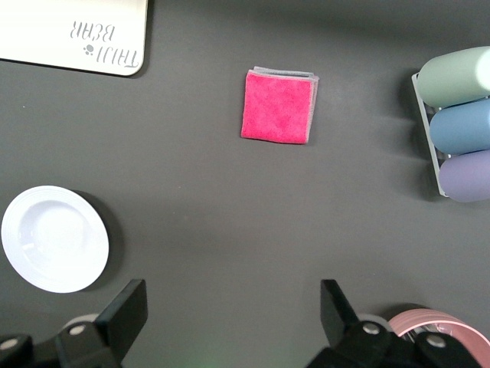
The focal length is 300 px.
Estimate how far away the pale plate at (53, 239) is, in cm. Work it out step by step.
Actual size ≈ 22.5 cm
Opposite edges: (14, 198), (95, 280)
Size in pixels = √((95 − 14)² + (280 − 198)²) = 115 px
Distance from the camera = focal length × actual size ÷ size in pixels = 300 × 22.5 ÷ 115 = 58.7 cm
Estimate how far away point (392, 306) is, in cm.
57.6
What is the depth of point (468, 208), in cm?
53.4
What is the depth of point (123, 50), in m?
0.54
